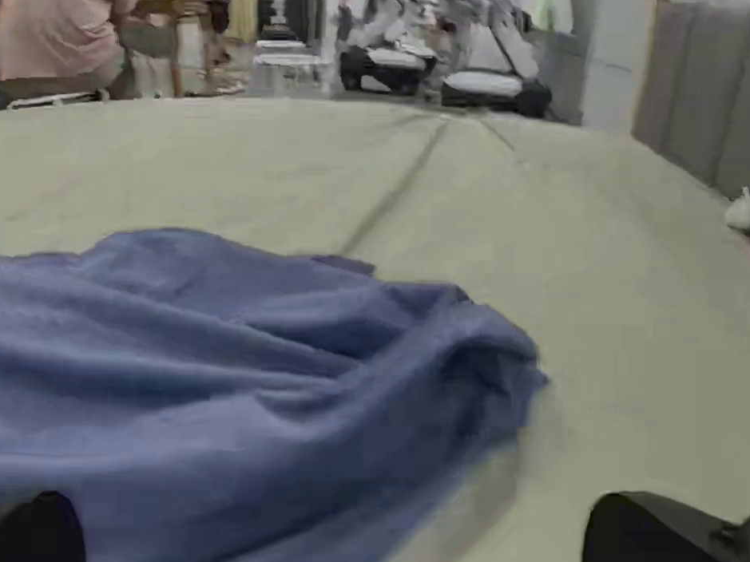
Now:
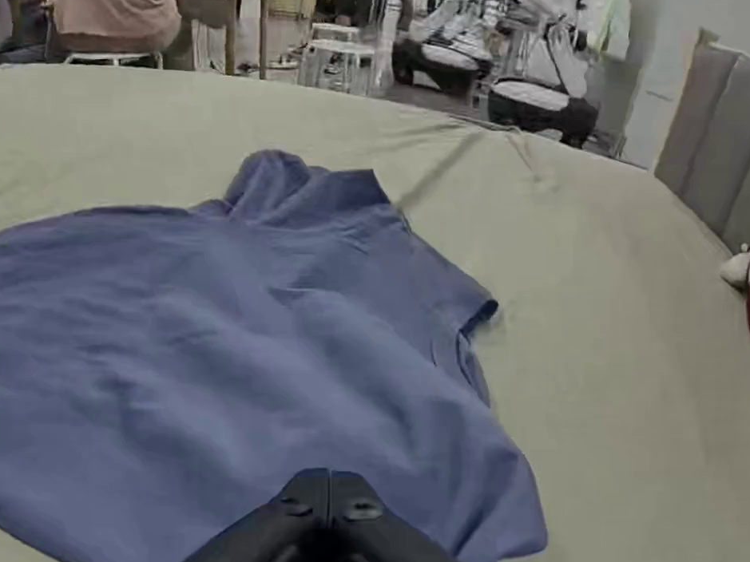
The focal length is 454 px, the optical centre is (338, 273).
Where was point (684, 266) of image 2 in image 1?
[691, 220]
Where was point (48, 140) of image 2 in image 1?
out of view
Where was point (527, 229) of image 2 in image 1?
[528, 204]
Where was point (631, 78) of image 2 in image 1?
[580, 53]
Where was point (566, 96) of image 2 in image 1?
[519, 80]
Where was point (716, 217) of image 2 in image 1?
[704, 167]
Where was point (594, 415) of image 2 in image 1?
[662, 392]
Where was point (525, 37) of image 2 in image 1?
[469, 28]
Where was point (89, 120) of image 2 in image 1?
[33, 157]
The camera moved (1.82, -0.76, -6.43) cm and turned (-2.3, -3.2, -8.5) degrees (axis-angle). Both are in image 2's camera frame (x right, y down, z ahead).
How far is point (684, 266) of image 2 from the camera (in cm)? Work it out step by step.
In image 1: (691, 220)
Lens distortion: too large to triangulate
Depth: about 52.6 cm
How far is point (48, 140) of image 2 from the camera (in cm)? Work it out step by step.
In image 1: out of view, so can't triangulate
Depth: about 55.9 cm
